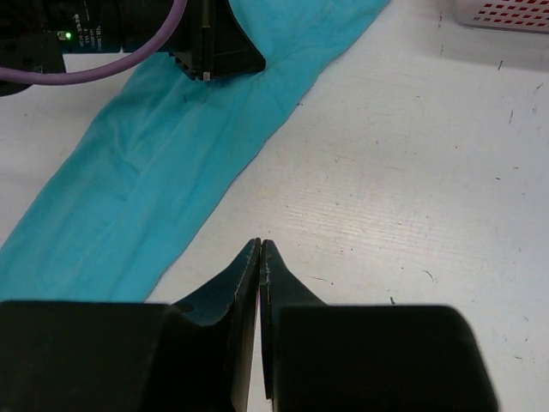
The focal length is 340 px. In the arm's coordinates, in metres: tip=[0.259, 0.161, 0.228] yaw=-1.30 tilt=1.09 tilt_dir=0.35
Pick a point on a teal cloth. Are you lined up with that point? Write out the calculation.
Teal cloth: at (157, 159)
Where the gripper would land if lowered straight down: (298, 265)
Error right in the image ≈ -0.160 m
Error up in the image ≈ 0.118 m
Image right, in the arm's axes = (cos(yaw), sin(yaw)) = (cos(-1.30), sin(-1.30)) = (0.267, -0.964)
Image up, in the arm's axes = (-sin(yaw), cos(yaw)) = (0.964, 0.267)
Move = error right × image right + error up × image up = -0.160 × (0.267, -0.964) + 0.118 × (0.964, 0.267) = (0.071, 0.186) m
Goal = tip + move = (0.259, 0.161) + (0.071, 0.186) = (0.330, 0.347) m
Distance to move = √(0.071² + 0.186²) = 0.199 m
Lined up (within 0.02 m)? 0.199 ≥ 0.02, so no
